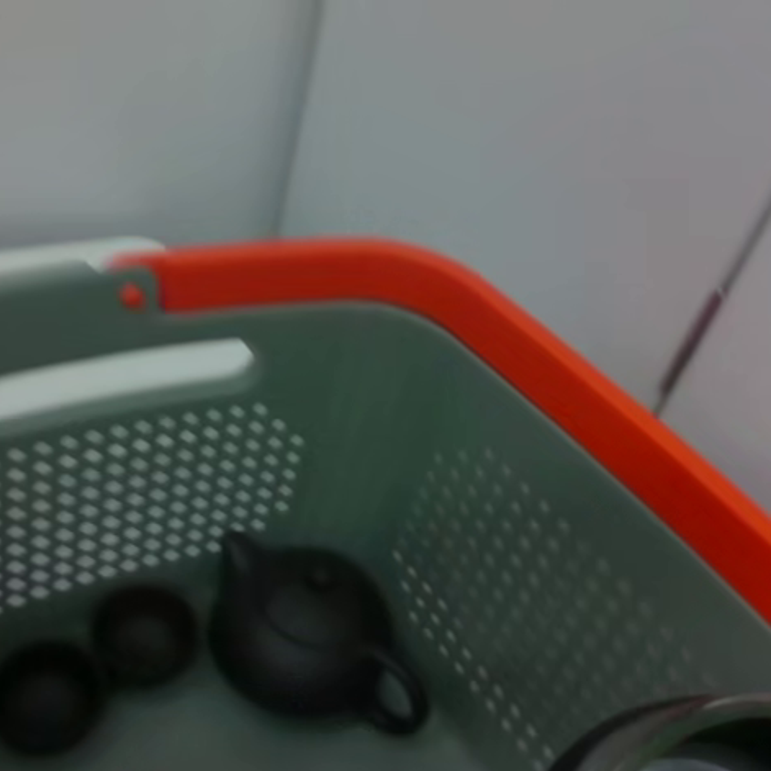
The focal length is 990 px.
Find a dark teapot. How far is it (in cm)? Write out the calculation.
Pixel: (300, 621)
Edges: (309, 716), (338, 555)
Span in pixels = sqrt((338 - 309)**2 + (716 - 555)**2) = 164 px
True span ~ 6.9 cm
Depth = focal length * true span / span in pixels = 990 * 6.9 / 164 = 41.7 cm
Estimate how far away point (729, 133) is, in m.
0.43
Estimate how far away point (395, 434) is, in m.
0.44
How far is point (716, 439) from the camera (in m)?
0.46
